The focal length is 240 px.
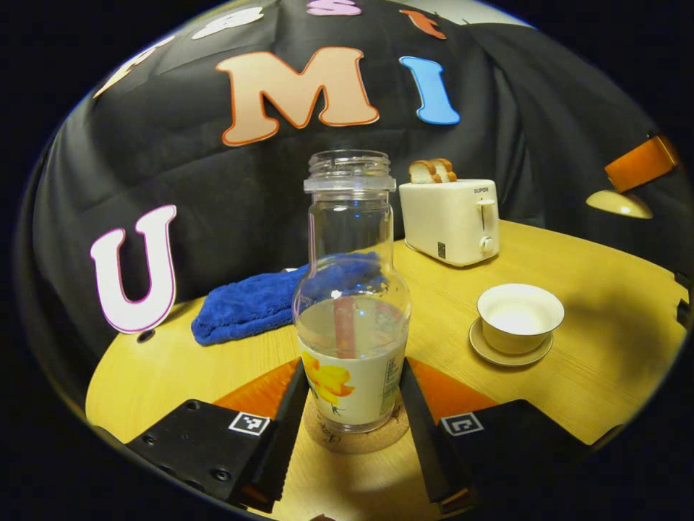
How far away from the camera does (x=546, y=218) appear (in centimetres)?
54.7

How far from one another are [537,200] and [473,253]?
50.5 cm

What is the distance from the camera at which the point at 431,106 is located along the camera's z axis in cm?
44.5

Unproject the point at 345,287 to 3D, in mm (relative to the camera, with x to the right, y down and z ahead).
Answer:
(0, 12, 91)

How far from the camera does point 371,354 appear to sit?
0.09 meters

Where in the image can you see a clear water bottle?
(350, 318)

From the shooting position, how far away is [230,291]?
1.214 ft

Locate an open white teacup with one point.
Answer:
(520, 317)

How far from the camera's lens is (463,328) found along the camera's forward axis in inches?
9.27

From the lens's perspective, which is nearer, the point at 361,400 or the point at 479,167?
the point at 361,400

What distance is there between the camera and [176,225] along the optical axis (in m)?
0.39

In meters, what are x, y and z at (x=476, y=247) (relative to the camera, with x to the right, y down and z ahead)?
(0.214, -0.025, 0.342)

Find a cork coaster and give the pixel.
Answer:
(356,438)

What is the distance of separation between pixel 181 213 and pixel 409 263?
485mm

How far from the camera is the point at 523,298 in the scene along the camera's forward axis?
7.60 inches

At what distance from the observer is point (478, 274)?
342 mm

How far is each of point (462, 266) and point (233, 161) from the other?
0.49 metres

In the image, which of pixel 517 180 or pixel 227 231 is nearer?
pixel 227 231

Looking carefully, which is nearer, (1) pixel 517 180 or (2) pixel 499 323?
(2) pixel 499 323

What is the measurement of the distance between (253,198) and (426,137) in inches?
17.61
